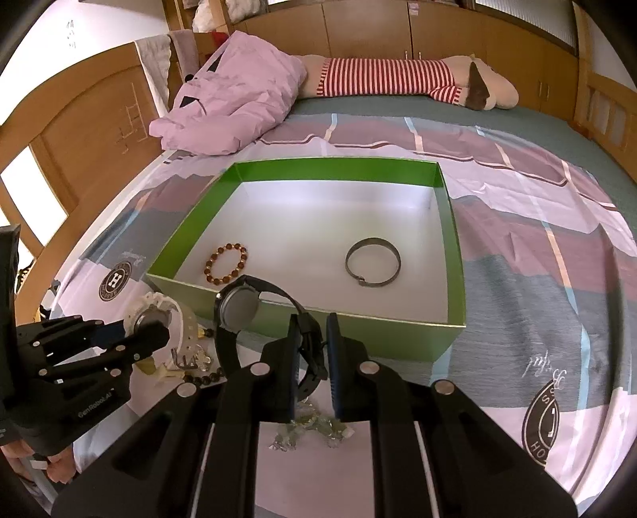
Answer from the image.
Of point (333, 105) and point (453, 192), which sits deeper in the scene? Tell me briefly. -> That's point (333, 105).
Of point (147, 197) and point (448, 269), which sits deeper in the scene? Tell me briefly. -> That's point (147, 197).
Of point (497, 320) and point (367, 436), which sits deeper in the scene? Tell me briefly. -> That's point (497, 320).
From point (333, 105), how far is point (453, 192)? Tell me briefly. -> Best guess: 583 millimeters.
